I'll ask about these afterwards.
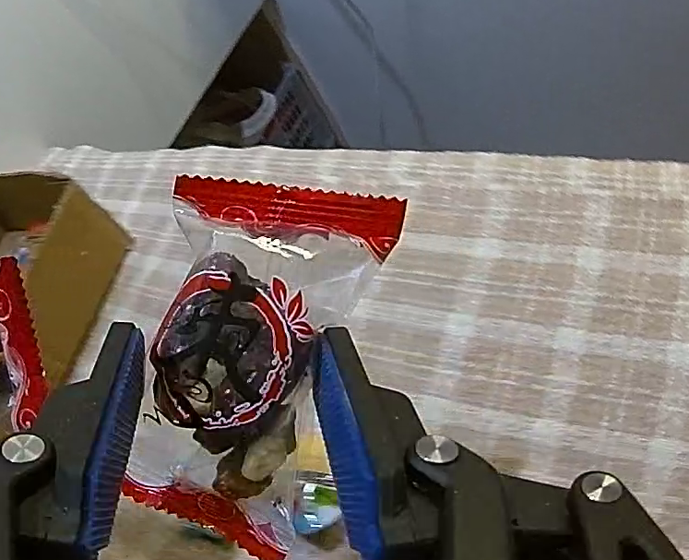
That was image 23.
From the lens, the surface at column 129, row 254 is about 34.9 cm away.
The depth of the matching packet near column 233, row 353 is 11.3 cm.
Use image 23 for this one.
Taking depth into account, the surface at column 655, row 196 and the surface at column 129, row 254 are 30.7 cm apart.
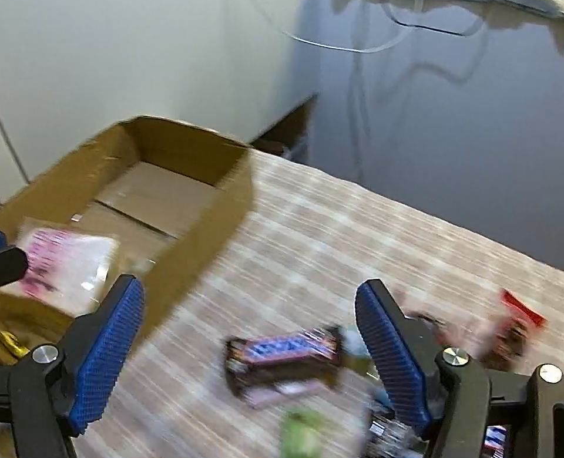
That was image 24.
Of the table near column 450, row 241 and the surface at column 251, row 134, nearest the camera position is the table near column 450, row 241.
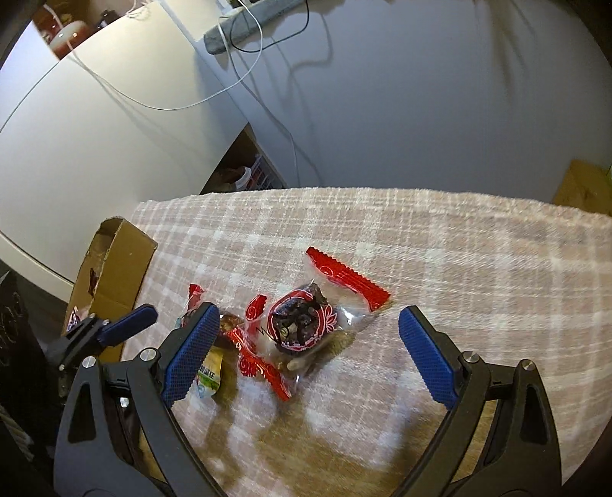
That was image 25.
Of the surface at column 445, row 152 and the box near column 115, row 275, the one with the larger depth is the surface at column 445, row 152.
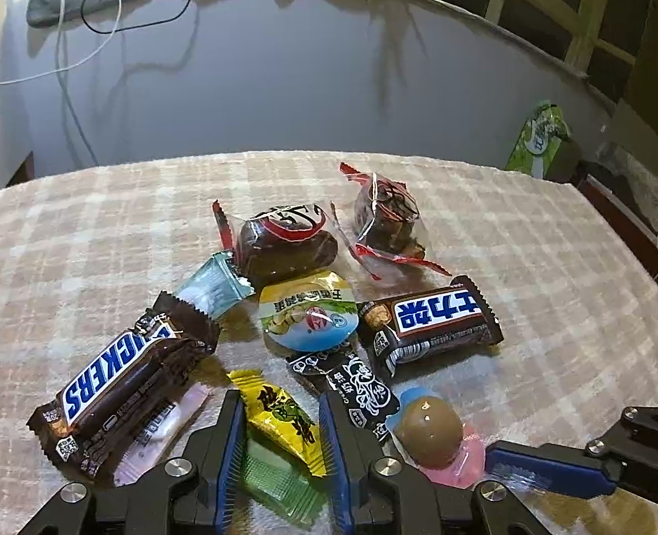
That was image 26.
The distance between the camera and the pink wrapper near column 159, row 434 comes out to 10.3 cm.
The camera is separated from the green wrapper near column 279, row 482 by 10.0 cm.
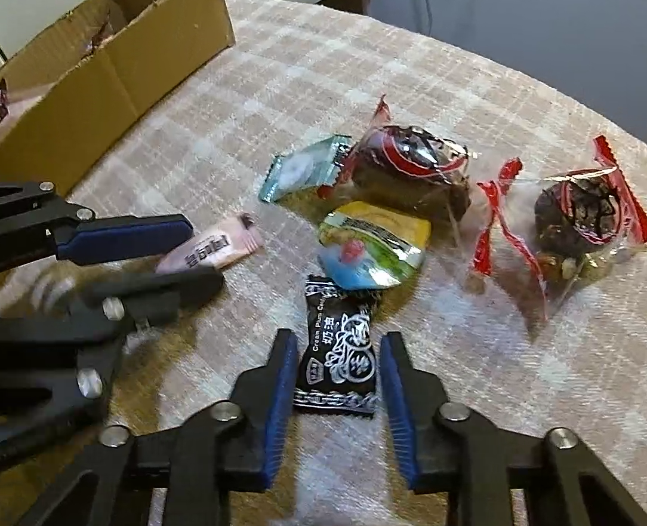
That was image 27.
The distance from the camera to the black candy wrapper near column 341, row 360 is 12.4 cm.
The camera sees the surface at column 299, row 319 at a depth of 13.8 cm.
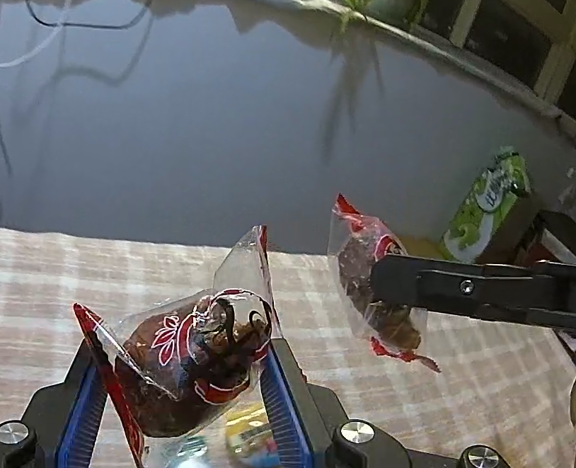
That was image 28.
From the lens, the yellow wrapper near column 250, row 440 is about 22.5 cm away.
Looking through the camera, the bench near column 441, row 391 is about 33.7 cm away.
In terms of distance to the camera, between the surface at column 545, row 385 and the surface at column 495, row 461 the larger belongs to the surface at column 545, row 385.
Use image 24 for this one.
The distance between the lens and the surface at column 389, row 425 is 19.8 cm.
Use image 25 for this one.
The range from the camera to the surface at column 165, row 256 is 25.5 cm.
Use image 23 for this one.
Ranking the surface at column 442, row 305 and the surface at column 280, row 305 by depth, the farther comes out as the surface at column 442, row 305.
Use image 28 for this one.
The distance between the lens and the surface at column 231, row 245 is 90.1 cm.
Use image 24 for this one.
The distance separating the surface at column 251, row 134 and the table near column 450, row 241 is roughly 44.0 cm.
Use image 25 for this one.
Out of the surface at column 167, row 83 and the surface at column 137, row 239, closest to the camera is the surface at column 137, row 239.
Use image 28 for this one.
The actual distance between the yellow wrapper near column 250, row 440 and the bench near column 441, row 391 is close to 18.9 cm.
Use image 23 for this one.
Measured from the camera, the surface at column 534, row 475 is 20.1 cm away.
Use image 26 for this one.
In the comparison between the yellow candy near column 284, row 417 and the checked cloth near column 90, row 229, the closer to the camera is the yellow candy.
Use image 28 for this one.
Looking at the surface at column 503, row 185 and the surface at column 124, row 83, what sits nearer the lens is the surface at column 124, row 83.
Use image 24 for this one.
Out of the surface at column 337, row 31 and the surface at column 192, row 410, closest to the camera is the surface at column 192, row 410.
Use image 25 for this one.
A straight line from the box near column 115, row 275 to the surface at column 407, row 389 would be 31.3 cm long.
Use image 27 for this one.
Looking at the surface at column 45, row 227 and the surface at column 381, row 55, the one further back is the surface at column 381, row 55.
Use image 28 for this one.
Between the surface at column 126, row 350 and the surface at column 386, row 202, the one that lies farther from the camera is the surface at column 386, row 202.
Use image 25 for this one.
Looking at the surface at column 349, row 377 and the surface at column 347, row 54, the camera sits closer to the surface at column 349, row 377.
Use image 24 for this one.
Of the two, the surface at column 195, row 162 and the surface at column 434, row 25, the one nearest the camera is the surface at column 195, row 162.
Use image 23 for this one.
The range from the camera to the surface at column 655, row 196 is 23.3 cm.
